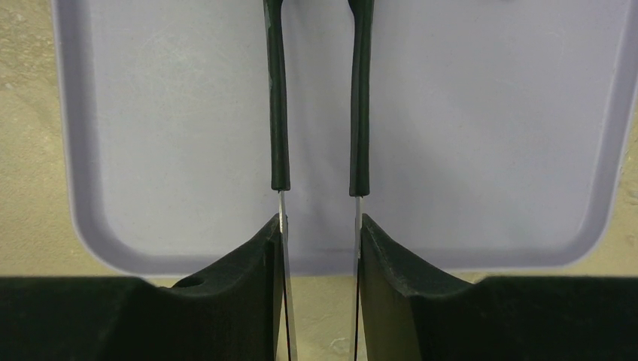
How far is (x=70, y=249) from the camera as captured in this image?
0.17m

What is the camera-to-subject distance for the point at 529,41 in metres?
0.18

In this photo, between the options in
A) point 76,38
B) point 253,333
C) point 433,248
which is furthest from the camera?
point 433,248

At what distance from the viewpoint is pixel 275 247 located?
4.06 inches

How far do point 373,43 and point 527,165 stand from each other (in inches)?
4.75

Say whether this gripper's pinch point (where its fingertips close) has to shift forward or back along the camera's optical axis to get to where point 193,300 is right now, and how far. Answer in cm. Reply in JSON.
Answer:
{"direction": "back", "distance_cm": 10.6}

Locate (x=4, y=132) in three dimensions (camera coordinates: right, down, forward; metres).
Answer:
(-0.154, -0.026, 0.156)

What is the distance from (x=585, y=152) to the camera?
0.669 feet

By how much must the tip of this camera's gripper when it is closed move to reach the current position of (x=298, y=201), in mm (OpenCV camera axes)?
(-13, -7, 33)

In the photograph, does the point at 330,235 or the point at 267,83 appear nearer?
the point at 267,83

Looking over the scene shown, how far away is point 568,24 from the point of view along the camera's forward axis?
0.19 meters

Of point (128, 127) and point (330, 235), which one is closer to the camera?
point (128, 127)

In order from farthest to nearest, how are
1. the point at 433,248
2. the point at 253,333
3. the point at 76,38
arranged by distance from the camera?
the point at 433,248 > the point at 76,38 > the point at 253,333

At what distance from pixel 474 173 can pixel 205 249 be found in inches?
6.39

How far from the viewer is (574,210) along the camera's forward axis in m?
0.21

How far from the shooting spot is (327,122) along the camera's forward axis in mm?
177

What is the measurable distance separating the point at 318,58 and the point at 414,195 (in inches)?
3.71

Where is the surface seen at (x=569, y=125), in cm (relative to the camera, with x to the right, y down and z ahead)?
(15.0, -3.7, 19.9)

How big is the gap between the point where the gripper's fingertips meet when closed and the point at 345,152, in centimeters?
4.8

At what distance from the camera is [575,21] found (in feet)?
0.61

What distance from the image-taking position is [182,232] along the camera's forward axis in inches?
6.92

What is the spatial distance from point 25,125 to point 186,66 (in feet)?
0.27

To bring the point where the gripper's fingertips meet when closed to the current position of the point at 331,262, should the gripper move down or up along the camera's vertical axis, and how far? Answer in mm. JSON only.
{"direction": "down", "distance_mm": 29}

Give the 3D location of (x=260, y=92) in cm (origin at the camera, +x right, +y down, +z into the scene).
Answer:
(-3.3, -4.8, 16.8)

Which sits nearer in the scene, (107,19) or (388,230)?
(107,19)

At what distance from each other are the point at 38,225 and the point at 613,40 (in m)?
0.34
